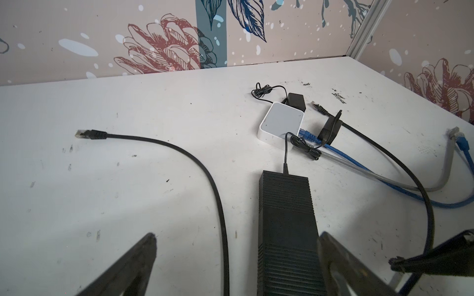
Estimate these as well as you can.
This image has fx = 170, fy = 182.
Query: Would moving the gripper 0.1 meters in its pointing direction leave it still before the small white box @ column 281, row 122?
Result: Yes.
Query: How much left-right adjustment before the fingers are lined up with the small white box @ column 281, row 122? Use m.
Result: Right: 0.091 meters.
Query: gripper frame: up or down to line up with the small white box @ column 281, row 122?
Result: Down.
